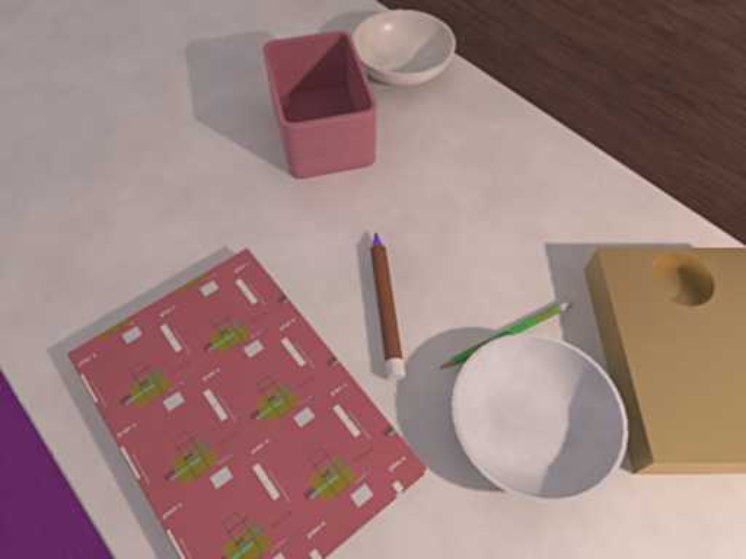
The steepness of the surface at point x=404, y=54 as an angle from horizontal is 1°.
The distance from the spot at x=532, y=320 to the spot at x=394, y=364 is 5.0 inches.
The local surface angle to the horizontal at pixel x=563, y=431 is 0°.
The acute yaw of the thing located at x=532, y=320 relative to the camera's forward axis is 61°.
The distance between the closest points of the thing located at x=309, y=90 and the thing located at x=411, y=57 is 0.5 inches.
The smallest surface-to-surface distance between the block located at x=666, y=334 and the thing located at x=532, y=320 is 0.7 inches.
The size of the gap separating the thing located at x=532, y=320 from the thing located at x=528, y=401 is 0.7 inches.
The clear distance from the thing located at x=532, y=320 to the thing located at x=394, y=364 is 1.1 inches.
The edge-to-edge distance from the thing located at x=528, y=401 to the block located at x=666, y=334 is 0.4 inches.
